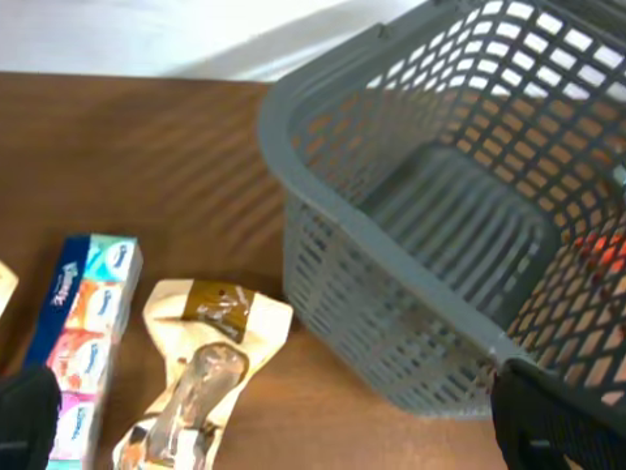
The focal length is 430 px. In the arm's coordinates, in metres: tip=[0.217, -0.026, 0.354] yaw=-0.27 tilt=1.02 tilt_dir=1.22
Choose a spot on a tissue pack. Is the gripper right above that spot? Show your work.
Tissue pack: at (85, 332)
Spot straight below the gripper: (234, 469)
Error right in the image ≈ -0.149 m
Error up in the image ≈ 0.107 m
Image right, in the arm's axes = (cos(yaw), sin(yaw)) = (cos(-0.27), sin(-0.27)) = (0.964, -0.267)
Image up, in the arm's axes = (-sin(yaw), cos(yaw)) = (0.267, 0.964)
Move = error right · image right + error up · image up = -0.149 · (0.964, -0.267) + 0.107 · (0.267, 0.964) = (-0.115, 0.143) m
New position = tip + move = (0.217, -0.026) + (-0.115, 0.143) = (0.102, 0.117) m
Length of the move = √((-0.115)² + 0.143²) = 0.184 m
Lined up (within 0.02 m)? 0.184 ≥ 0.02, so no
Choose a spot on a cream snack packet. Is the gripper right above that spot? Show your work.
Cream snack packet: at (202, 379)
Spot straight below the gripper: (234, 469)
Error right in the image ≈ -0.037 m
Error up in the image ≈ 0.074 m
Image right, in the arm's axes = (cos(yaw), sin(yaw)) = (cos(-0.27), sin(-0.27)) = (0.964, -0.267)
Image up, in the arm's axes = (-sin(yaw), cos(yaw)) = (0.267, 0.964)
Move = error right · image right + error up · image up = -0.037 · (0.964, -0.267) + 0.074 · (0.267, 0.964) = (-0.016, 0.081) m
New position = tip + move = (0.217, -0.026) + (-0.016, 0.081) = (0.201, 0.055) m
Length of the move = √((-0.016)² + 0.081²) = 0.083 m
Lined up (within 0.02 m)? 0.083 ≥ 0.02, so no
